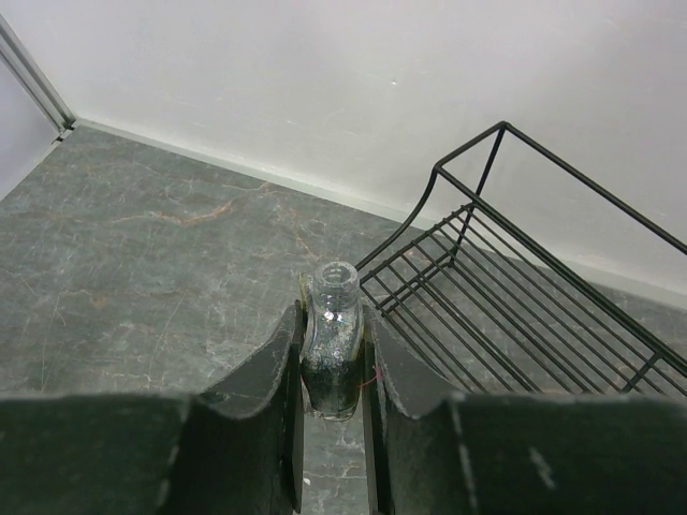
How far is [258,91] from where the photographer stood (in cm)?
54.8

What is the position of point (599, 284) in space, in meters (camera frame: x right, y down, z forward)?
(0.343, 0.035, 0.554)

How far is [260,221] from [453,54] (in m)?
0.337

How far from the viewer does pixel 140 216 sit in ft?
2.041

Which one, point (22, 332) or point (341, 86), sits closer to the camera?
point (341, 86)

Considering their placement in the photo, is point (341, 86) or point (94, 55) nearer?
point (341, 86)

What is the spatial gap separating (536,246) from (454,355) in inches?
9.38

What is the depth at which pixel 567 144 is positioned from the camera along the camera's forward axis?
445mm

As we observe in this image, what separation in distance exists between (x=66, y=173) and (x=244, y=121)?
0.319 metres

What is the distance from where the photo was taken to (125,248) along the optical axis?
59.3cm

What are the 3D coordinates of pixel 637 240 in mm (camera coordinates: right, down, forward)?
(364, -22, 511)

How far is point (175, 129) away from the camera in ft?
2.216

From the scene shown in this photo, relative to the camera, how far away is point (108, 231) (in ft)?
1.996

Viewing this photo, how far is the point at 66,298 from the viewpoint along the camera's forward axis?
0.553 metres

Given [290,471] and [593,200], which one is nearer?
[290,471]

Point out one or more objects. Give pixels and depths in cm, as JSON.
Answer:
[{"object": "bottle", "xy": [331, 359], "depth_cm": 11.6}]

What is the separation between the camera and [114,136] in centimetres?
71.3

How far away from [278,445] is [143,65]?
654 millimetres
